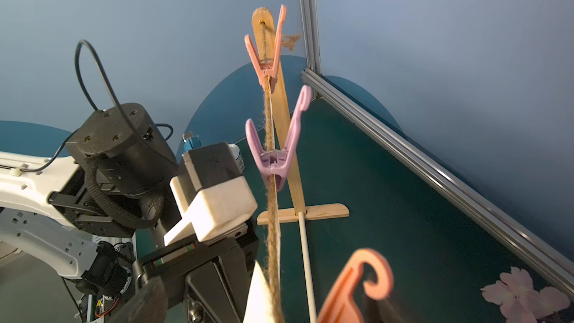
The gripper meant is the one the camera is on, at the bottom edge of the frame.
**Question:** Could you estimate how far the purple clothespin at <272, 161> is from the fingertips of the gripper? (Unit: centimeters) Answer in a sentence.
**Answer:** Measured at the fingertips, my distance to the purple clothespin at <272, 161> is 7.3 cm.

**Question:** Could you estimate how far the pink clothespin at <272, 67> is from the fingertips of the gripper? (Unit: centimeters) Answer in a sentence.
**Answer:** Measured at the fingertips, my distance to the pink clothespin at <272, 67> is 17.9 cm.

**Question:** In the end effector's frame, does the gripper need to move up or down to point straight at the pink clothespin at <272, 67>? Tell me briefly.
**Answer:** Move up.

